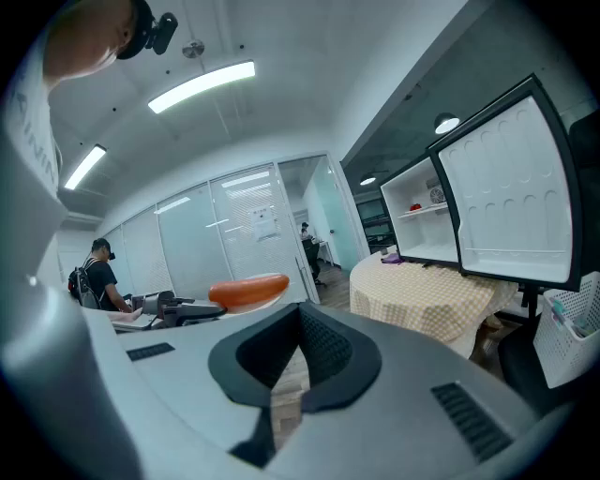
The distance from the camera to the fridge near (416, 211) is 53 cm.
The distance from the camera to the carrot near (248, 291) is 22 cm.
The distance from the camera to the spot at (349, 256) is 246 cm.
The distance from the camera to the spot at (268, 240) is 190 cm.
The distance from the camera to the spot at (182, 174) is 173 cm.
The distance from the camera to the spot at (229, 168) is 184 cm.
